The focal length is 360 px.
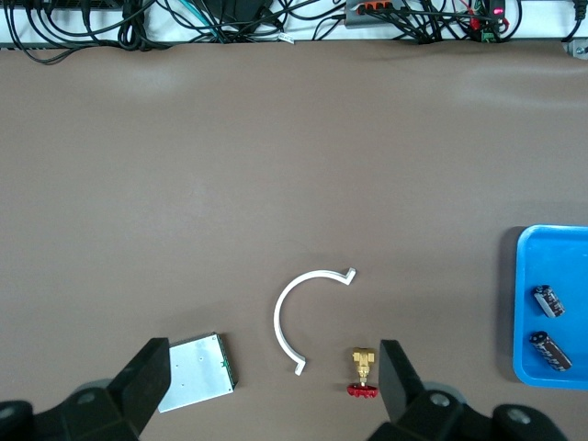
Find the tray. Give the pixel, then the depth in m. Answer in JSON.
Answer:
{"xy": [542, 253], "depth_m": 0.600}

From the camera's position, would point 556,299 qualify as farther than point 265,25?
No

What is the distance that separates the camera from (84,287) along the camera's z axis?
2.060 feet

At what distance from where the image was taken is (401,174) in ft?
2.017

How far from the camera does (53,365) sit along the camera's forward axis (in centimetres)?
62.5

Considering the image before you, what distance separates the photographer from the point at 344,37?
0.627 m

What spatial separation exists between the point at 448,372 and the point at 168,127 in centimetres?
64.8

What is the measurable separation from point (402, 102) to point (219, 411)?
62.5cm

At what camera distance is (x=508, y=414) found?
96 mm

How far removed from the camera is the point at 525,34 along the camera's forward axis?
0.615m

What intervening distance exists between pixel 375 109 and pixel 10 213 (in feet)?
2.221

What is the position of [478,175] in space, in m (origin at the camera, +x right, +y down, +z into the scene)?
(0.312, -0.084, 0.610)

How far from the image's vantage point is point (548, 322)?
1.958 feet

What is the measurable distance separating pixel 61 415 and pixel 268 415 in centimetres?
58.1

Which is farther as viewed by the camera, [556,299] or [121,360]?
[121,360]

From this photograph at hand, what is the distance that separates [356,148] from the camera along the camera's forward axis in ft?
2.031

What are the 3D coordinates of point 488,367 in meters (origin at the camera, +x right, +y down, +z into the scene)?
(0.326, 0.243, 0.601)
